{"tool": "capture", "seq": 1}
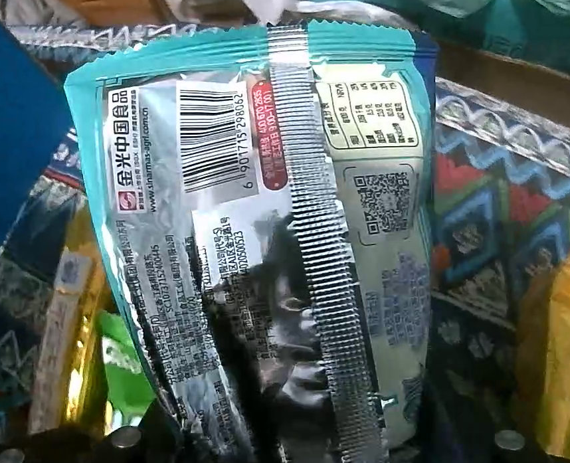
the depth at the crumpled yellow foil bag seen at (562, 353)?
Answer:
10.5 cm
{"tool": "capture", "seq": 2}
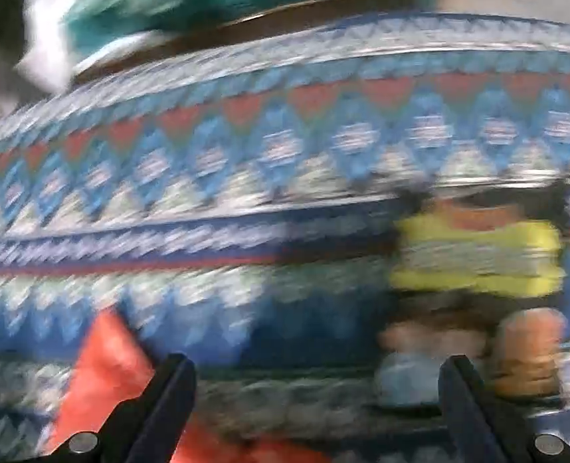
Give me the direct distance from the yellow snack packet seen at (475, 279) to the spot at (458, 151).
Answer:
5.9 cm
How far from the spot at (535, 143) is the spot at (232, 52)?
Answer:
16.7 cm
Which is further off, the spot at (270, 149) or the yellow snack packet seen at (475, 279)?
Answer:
the spot at (270, 149)
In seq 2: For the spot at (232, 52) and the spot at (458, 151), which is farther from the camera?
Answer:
the spot at (232, 52)
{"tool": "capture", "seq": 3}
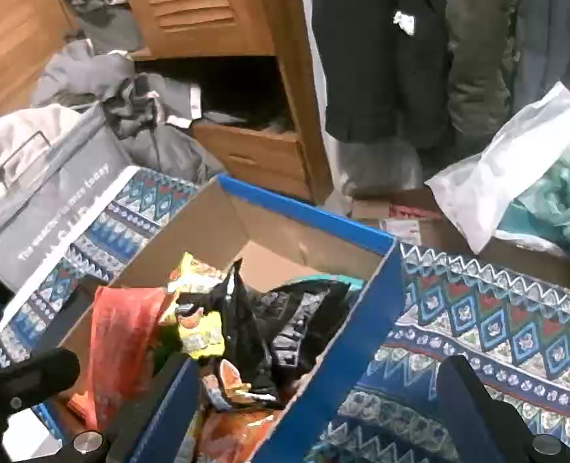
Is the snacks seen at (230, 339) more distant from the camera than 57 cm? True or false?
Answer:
false
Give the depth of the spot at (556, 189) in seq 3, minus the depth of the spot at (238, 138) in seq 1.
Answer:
33.2 cm
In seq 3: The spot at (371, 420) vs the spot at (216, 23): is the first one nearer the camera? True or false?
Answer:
true
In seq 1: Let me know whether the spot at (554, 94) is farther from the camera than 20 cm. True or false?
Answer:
true
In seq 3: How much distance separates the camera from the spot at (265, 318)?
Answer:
33.5 cm
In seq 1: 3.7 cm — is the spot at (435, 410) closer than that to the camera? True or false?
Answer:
false
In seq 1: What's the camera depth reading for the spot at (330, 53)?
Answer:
9.5 cm
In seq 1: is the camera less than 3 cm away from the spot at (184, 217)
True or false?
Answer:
false
